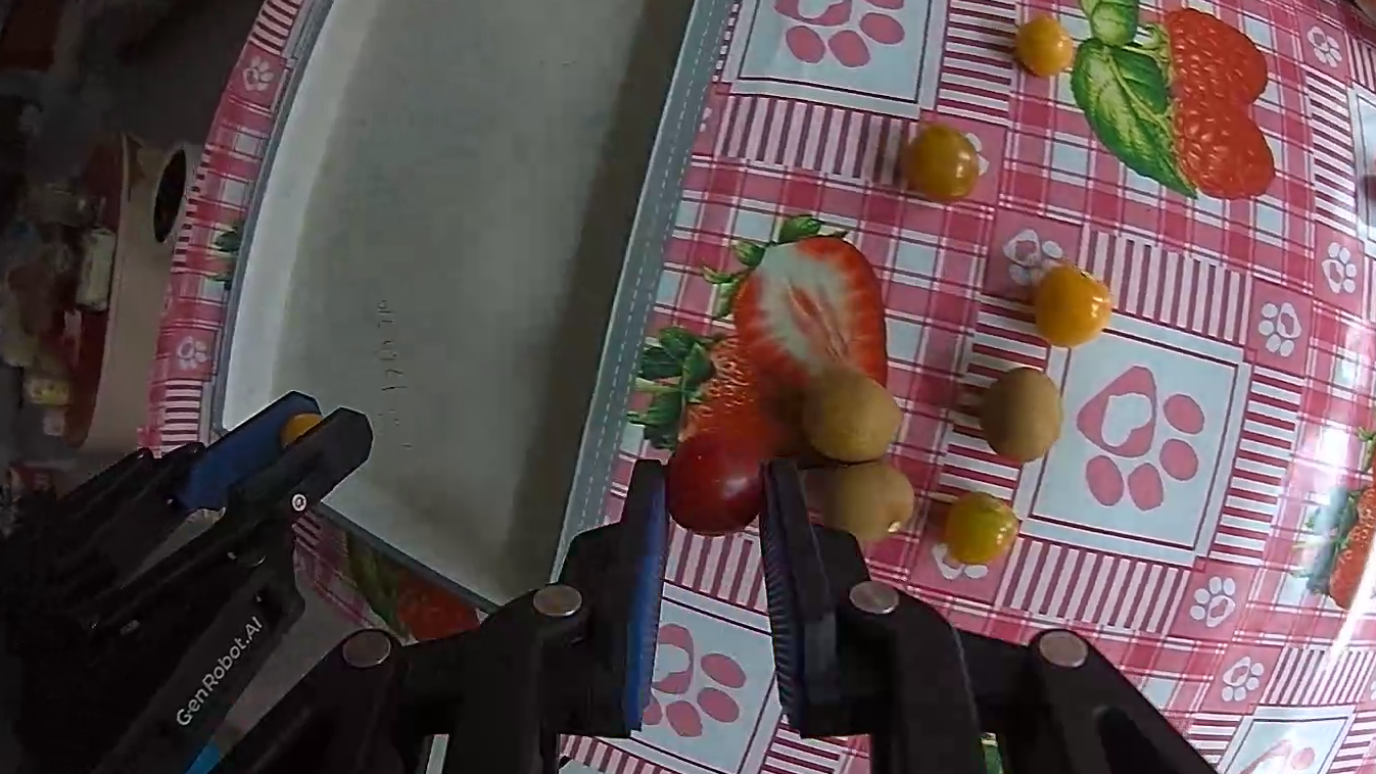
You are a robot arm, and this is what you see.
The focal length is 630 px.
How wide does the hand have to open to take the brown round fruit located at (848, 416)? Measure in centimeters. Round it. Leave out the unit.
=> 3
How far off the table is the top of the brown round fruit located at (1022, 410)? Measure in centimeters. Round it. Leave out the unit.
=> 2
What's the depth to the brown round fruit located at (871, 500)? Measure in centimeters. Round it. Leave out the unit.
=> 16
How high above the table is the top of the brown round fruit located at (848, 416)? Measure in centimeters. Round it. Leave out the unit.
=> 2
